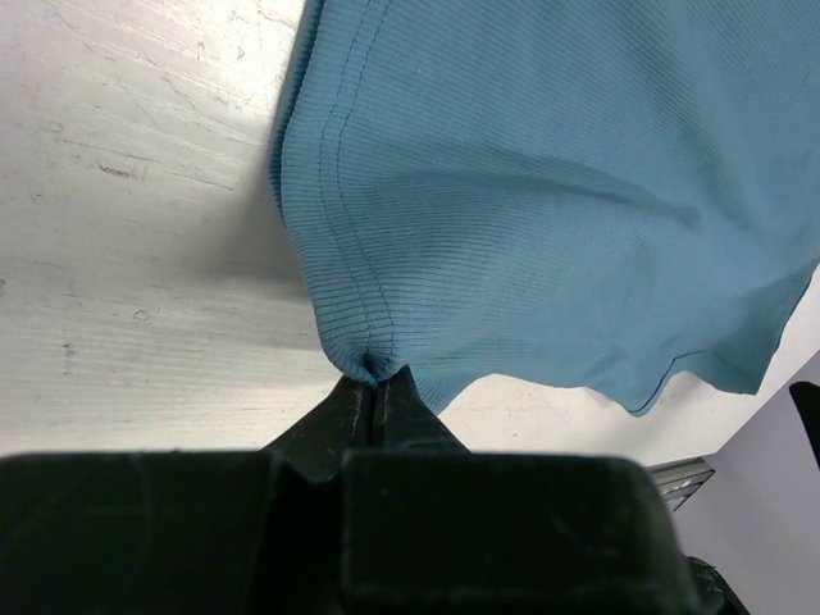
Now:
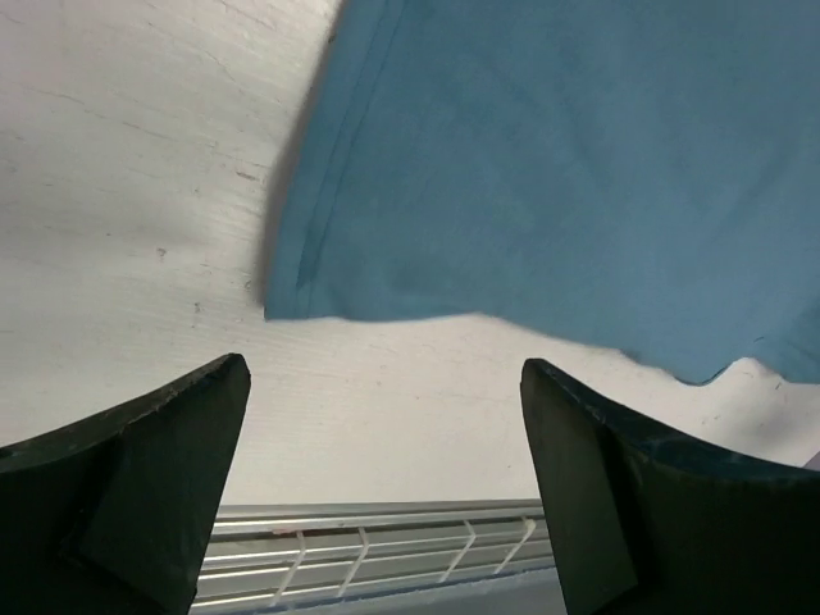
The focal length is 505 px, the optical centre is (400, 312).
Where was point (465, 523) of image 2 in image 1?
hidden
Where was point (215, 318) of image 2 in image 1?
[97, 360]
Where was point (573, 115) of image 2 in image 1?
[548, 82]
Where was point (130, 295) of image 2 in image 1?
out of view
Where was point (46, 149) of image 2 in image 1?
out of view
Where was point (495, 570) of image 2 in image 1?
hidden
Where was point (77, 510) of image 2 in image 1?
on the gripper
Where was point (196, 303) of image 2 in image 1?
[66, 344]
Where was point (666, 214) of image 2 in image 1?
[643, 196]
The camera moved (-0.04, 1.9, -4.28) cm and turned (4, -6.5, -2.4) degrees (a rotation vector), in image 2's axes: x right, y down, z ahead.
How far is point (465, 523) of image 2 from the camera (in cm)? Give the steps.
In image 1: hidden, so can't triangulate
Depth ≈ 39.4 cm
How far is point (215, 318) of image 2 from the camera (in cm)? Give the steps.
In image 1: (97, 360)
Lens distortion: small
With the camera's turn undone = (97, 360) rotated by (-4, 6.5, 2.4) degrees = (166, 381)
Parallax in y = 381 - 318 = 63 px
Pixels from centre = 381 - 312 = 69 px
Depth = (focal length × move down - pixels from centre × move ahead) / parallax = (505 × 1.9 - 69 × (-4.28)) / 63 = (959.5 - (-295.32)) / 63 = 1254.82 / 63 = 19.9 cm
